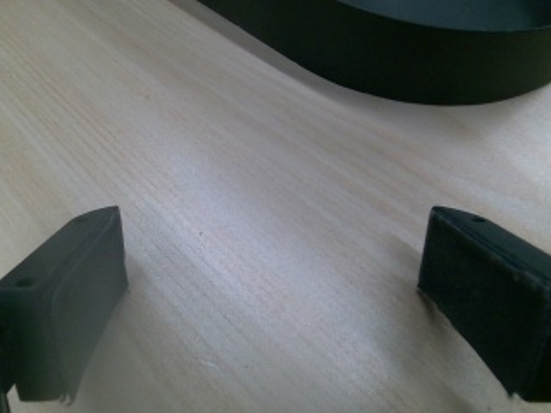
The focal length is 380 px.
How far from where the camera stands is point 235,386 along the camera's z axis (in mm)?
89

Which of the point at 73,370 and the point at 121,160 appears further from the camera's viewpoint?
the point at 121,160

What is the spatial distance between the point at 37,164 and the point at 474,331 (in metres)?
0.13

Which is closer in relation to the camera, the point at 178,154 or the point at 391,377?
the point at 391,377

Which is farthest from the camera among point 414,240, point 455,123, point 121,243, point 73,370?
point 455,123

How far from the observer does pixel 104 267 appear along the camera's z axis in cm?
7.5

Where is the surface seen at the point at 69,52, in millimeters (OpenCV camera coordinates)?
(-81, -61, 140)

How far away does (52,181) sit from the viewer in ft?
0.37

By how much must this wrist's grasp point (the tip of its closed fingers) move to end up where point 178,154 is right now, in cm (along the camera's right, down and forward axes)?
(-3.0, -2.4, 0.8)

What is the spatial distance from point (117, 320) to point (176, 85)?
0.09m

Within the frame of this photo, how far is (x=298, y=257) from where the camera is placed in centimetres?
10.6

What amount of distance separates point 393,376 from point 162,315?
59mm

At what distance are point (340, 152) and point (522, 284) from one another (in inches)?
2.77

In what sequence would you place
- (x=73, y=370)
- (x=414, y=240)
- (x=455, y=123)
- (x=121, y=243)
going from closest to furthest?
(x=73, y=370)
(x=121, y=243)
(x=414, y=240)
(x=455, y=123)

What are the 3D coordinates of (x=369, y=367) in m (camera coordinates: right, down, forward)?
(0.023, 0.040, 0.094)

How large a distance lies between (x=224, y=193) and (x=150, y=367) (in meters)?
0.05

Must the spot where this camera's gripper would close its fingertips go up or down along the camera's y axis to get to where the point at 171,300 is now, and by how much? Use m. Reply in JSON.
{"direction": "down", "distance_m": 0.019}

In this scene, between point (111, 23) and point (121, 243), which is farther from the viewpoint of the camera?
point (111, 23)

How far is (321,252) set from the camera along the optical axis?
10.8 cm

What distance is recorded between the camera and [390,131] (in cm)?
13.1

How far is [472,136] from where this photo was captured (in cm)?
13.2

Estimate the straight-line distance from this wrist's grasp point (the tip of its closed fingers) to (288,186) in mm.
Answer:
14

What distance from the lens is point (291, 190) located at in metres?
0.12

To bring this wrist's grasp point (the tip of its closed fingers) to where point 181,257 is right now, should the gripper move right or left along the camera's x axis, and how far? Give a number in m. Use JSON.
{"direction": "left", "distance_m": 0.025}

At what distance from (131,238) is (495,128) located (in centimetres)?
12.5

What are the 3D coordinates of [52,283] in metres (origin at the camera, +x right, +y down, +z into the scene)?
(-0.036, 0.012, 0.057)

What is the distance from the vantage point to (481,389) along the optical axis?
0.09m
